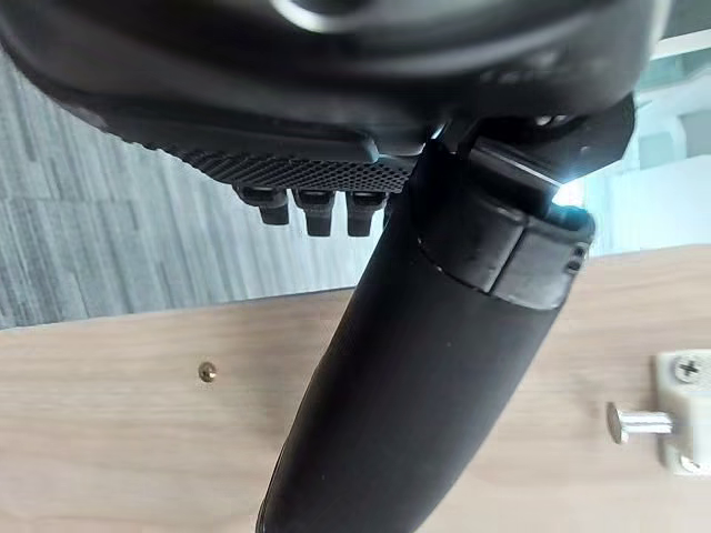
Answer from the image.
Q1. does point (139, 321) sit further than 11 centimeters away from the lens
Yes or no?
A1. Yes.

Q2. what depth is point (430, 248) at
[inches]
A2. Somewhere near 2.0 inches.

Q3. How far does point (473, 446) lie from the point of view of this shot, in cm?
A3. Close to 6.0 centimeters.

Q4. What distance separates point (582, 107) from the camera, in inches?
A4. Around 1.8 inches.

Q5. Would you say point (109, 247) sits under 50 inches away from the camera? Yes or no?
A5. Yes.

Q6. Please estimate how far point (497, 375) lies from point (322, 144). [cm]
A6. I'd say 4.7 centimeters.

